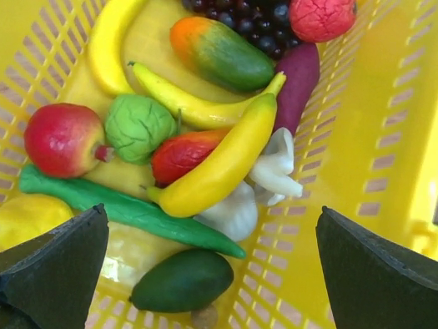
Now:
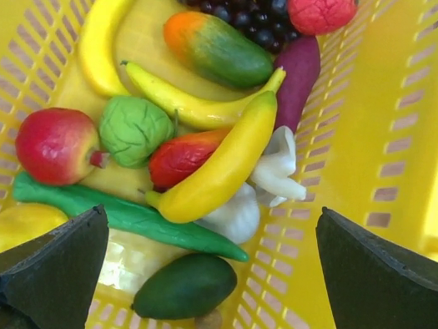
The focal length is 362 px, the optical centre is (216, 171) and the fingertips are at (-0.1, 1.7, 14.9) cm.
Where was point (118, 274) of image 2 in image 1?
[118, 267]
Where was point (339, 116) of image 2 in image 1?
[336, 118]
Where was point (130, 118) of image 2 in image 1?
[135, 114]
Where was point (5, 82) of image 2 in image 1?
[18, 75]
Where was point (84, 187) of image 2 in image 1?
[88, 181]
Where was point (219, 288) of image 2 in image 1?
[216, 282]
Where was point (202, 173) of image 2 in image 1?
[202, 169]
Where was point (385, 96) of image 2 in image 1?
[378, 99]
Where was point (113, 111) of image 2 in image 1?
[119, 108]
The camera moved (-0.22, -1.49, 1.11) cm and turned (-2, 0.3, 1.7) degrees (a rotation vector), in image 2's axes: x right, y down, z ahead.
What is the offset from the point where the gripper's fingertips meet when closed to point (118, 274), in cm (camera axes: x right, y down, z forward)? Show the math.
Match in image 1: (118, 267)
Lens distortion: small
Corrected for the turn = (118, 267) rotated by (2, -0.3, -1.7) degrees = (120, 257)
Disparity in y = 257 - 274 = -17 px
Pixels from centre = 257 - 171 = 86 px
Depth = (focal length * move down - pixels from centre * move ahead) / disparity = (362 * (-1.49) - 86 * 1.11) / (-17) = (-539.38 - 95.46) / (-17) = -634.84 / (-17) = 37.3 cm
Right of the camera = (x - centre x) * depth / focal length = (118 - 216) * 37.3 / 362 = -10.1 cm
Down from the camera = (y - centre y) * depth / focal length = (274 - 171) * 37.3 / 362 = 10.6 cm
Offset = (right, down, depth) - fingertips = (-10.1, 10.6, 37.3) - (-0.1, 1.7, 14.9) = (-10.0, 8.9, 22.4) cm
If I closed now, would that point be between the fingertips? no
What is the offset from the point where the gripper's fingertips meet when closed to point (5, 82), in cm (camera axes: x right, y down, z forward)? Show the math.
Match in image 1: (18, 75)
Lens distortion: small
Corrected for the turn = (18, 75) rotated by (2, -0.3, -1.7) degrees = (11, 67)
Disparity in y = 67 - 82 = -15 px
Pixels from centre = 67 - 171 = -104 px
Depth = (focal length * move down - pixels from centre * move ahead) / disparity = (362 * (-1.49) - (-104) * 1.11) / (-15) = (-539.38 - (-115.44)) / (-15) = -423.94 / (-15) = 28.3 cm
Right of the camera ≈ -16.7 cm
Down from the camera ≈ -7.1 cm
Offset = (right, down, depth) - fingertips = (-16.7, -7.1, 28.3) - (-0.1, 1.7, 14.9) = (-16.6, -8.8, 13.4) cm
If I closed now, would that point be between the fingertips? no
